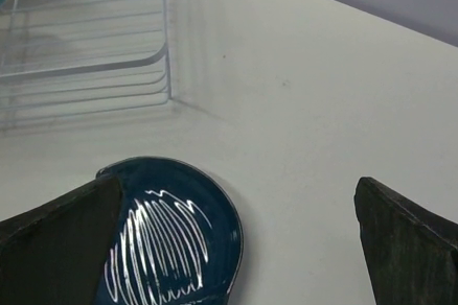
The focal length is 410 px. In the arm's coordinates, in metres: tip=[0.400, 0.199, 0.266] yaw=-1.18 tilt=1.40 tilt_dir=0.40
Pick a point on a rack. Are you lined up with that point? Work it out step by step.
Rack: pixel (76, 45)
Going straight down, the gripper lands at: (262, 296)
Offset right in the picture ≈ -0.227 m
Offset up in the picture ≈ 0.290 m
Picture right, in the arm's axes = (cos(yaw), sin(yaw)) = (cos(-1.18), sin(-1.18)) = (0.381, -0.925)
Picture up, in the arm's axes = (-sin(yaw), cos(yaw)) = (0.925, 0.381)
Move = offset right × picture right + offset up × picture up = -0.227 × (0.381, -0.925) + 0.290 × (0.925, 0.381) = (0.182, 0.320) m
New position = tip + move = (0.400, 0.199) + (0.182, 0.320) = (0.582, 0.519) m
Distance to move = √(0.182² + 0.320²) = 0.368 m
Lined up (within 0.02 m)? 0.368 ≥ 0.02, so no
